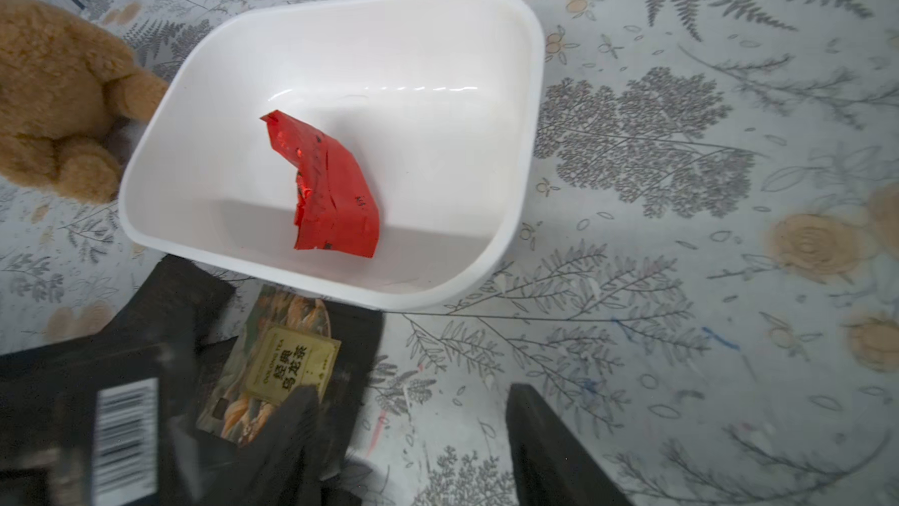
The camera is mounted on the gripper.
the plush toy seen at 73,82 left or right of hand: Left
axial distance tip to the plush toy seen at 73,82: 223 mm
